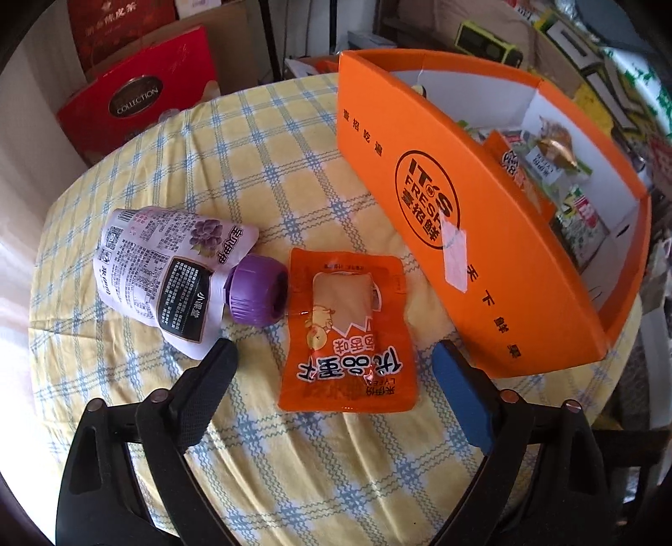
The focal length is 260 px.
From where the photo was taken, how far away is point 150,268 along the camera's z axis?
0.10m

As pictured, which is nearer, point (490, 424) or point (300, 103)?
point (490, 424)

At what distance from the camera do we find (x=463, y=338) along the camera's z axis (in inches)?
4.42

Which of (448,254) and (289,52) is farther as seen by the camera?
(289,52)

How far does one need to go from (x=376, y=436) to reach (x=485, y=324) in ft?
0.22

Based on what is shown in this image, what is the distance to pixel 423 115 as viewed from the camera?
0.08m

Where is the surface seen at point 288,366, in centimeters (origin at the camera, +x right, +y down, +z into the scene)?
(-2.0, 4.1, 10.7)

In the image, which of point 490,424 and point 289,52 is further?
point 289,52

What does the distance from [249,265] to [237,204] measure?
2.51 inches

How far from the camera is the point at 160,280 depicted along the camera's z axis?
10.2cm

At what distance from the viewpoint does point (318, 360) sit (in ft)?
0.35

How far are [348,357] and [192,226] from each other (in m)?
0.10

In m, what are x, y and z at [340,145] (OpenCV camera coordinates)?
(0.005, -0.085, 0.160)

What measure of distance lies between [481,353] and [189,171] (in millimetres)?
215

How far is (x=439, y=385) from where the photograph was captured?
0.11 m

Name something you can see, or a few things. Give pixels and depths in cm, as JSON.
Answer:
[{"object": "orange box", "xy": [474, 251], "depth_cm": 8.4}, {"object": "desk", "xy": [139, 177], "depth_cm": 16.1}, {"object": "orange snack packet", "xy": [346, 331], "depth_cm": 10.9}, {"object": "purple drink pouch", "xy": [167, 269], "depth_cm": 10.6}]

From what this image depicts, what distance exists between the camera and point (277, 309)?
109 mm

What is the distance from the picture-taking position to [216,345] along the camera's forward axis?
0.322 ft
